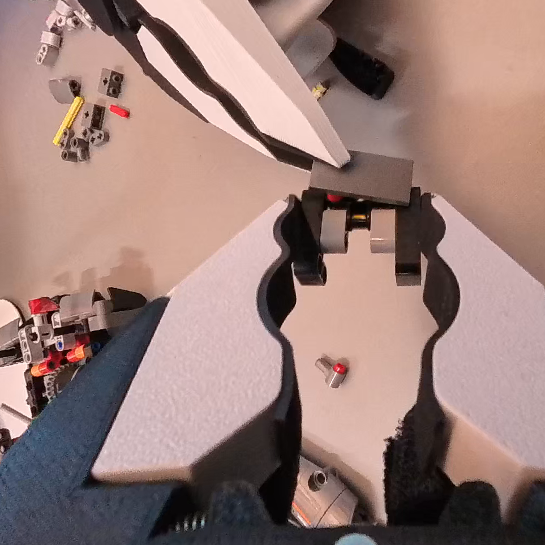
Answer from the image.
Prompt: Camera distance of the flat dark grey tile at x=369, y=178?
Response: The z-distance from the camera to the flat dark grey tile at x=369, y=178 is 0.14 meters.

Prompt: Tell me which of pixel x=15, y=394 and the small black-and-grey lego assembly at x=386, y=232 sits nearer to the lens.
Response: Comparing how far pixel x=15, y=394 and the small black-and-grey lego assembly at x=386, y=232 are from the camera, the nearer is the small black-and-grey lego assembly at x=386, y=232.

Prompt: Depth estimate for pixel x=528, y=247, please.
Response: Pixel x=528, y=247 lies at roughly 0.16 meters from the camera.

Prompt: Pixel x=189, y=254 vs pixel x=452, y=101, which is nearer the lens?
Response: The nearer to the camera, of pixel x=189, y=254 and pixel x=452, y=101, is pixel x=452, y=101.

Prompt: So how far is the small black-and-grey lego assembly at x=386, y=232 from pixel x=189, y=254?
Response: The segment joining the small black-and-grey lego assembly at x=386, y=232 and pixel x=189, y=254 has a length of 0.16 meters.

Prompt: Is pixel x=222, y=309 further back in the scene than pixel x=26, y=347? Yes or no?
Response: no

